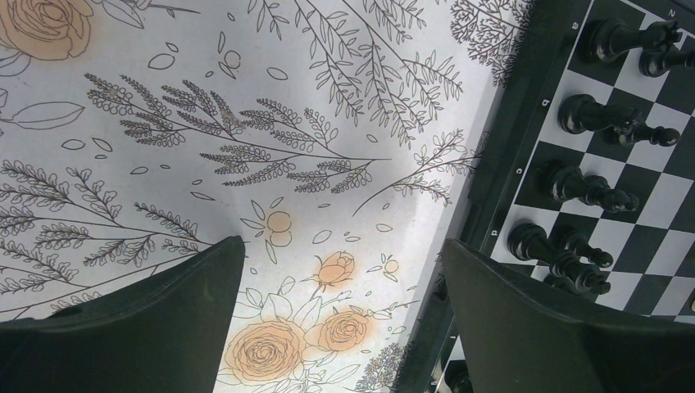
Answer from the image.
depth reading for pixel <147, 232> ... 13.9 cm.
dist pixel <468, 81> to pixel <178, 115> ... 12.2 cm.
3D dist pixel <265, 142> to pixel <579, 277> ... 14.0 cm.
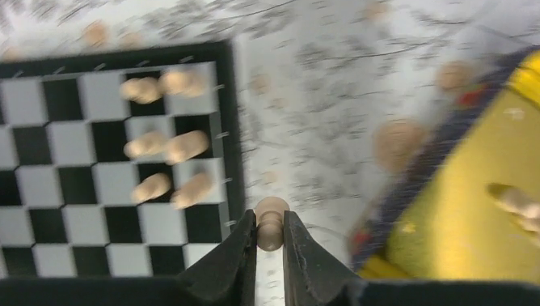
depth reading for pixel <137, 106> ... 24.7 cm.
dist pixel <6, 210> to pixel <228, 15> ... 23.0 cm.
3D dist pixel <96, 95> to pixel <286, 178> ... 14.8 cm.
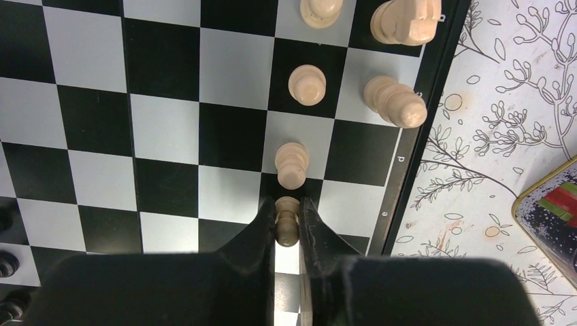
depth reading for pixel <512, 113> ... 15.2 cm.
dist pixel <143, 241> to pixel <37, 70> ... 9.7 cm.
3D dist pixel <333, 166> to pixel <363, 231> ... 4.3 cm.
